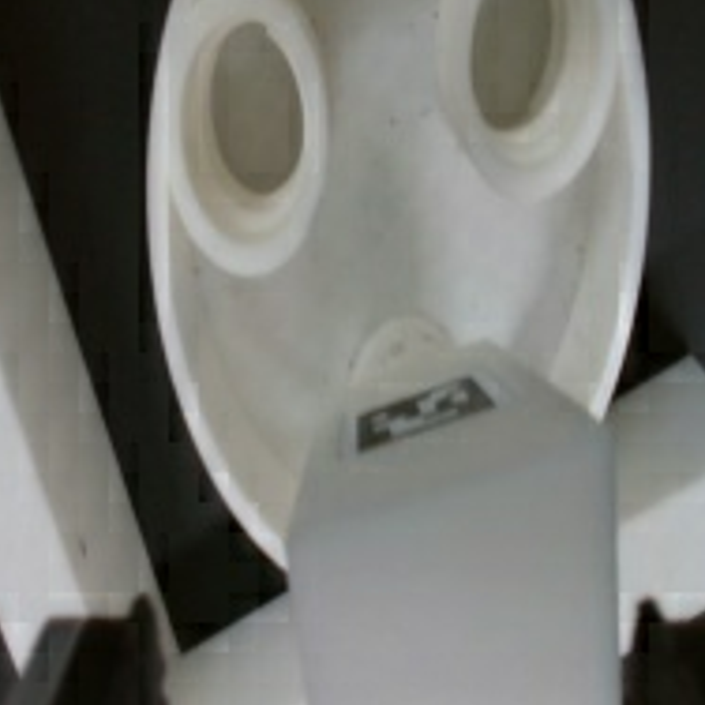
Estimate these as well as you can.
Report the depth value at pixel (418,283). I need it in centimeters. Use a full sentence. The camera sees pixel (418,283) at a depth of 14.4 centimeters.
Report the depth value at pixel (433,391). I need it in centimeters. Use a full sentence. The camera sees pixel (433,391) at a depth of 9.9 centimeters.
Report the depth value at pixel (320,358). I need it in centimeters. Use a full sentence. The camera sees pixel (320,358) at a depth of 14.7 centimeters.
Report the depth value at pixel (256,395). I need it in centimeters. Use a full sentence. The camera sees pixel (256,395) at a depth of 14.8 centimeters.
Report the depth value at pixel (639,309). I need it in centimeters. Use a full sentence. The camera sees pixel (639,309) at a depth of 15.4 centimeters.
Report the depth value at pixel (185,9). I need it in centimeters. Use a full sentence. The camera sees pixel (185,9) at a depth of 11.2 centimeters.
